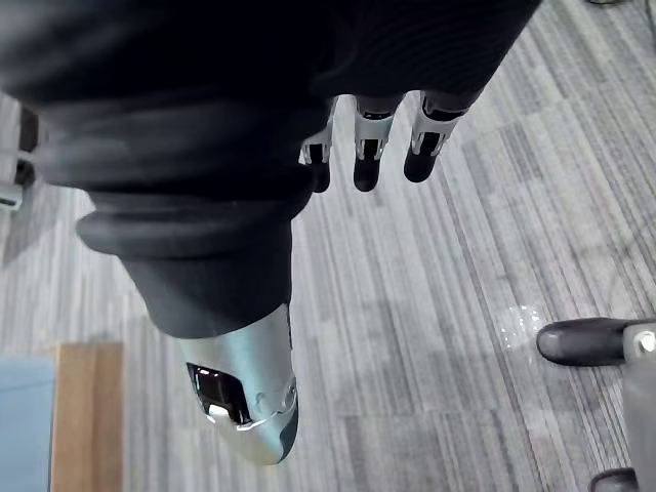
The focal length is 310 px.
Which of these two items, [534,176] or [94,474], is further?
[94,474]

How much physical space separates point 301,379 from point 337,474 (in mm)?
199

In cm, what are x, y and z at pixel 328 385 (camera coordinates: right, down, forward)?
(1.8, 28.3, 68.6)

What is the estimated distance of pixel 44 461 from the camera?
84.1 centimetres

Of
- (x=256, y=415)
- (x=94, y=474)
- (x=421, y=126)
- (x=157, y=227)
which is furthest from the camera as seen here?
(x=94, y=474)

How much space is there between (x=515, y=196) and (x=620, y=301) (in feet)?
0.75

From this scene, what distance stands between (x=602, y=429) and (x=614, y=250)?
0.898ft

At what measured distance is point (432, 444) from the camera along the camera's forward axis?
22.23 inches

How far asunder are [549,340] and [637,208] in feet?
0.82

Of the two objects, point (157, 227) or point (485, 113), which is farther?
point (485, 113)

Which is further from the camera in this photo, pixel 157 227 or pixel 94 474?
pixel 94 474

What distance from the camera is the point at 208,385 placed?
62 millimetres

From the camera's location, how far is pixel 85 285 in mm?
1286

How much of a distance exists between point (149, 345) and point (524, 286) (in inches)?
41.24

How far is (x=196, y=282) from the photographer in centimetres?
4.9

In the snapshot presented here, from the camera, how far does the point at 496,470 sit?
0.51m

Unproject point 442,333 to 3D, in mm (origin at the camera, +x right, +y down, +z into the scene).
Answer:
(229, 142, 584)

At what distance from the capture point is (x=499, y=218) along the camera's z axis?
22.48 inches

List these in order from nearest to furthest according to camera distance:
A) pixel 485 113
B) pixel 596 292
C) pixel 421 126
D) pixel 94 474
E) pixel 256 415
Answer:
pixel 256 415 → pixel 421 126 → pixel 596 292 → pixel 485 113 → pixel 94 474

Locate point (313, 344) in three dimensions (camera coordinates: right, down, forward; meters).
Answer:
(-0.017, 0.202, 0.722)

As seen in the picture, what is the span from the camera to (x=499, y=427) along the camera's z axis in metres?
0.52

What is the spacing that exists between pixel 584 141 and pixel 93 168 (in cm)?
71.2

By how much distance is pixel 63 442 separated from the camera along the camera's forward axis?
882 millimetres
